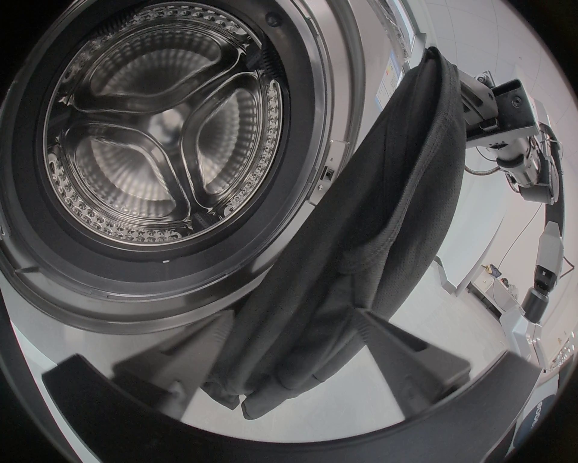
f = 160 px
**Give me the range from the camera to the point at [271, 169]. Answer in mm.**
226

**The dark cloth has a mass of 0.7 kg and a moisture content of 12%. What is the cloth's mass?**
0.7 kg

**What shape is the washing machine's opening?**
The opening is round.

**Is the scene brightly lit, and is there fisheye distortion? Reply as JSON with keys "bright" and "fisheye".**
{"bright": true, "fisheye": true}

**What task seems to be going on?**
Robot grippers seem to be handling a piece of laundry by a washing machine.

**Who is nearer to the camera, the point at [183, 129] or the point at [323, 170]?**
point at [323, 170]

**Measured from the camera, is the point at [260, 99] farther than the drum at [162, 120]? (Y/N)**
Y.

